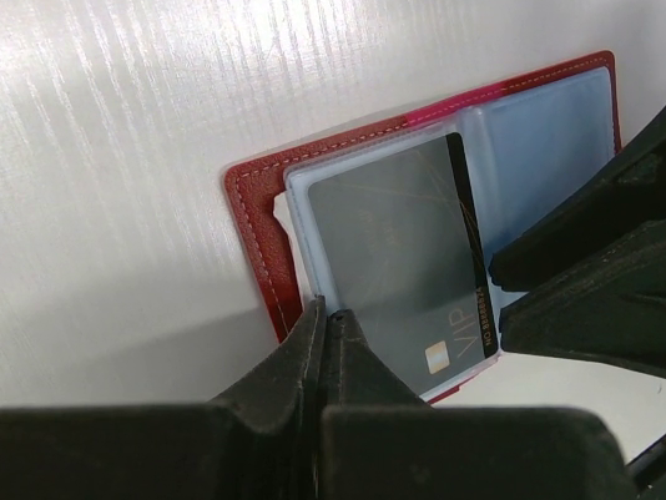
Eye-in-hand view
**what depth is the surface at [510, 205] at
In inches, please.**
6.7 in

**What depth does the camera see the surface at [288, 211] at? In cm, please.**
14.2 cm

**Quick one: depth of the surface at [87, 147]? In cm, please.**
12.1 cm

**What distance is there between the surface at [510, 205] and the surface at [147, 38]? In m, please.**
0.123 m

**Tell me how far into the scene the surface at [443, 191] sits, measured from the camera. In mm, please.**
157 mm

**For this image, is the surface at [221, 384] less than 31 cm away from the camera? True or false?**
true

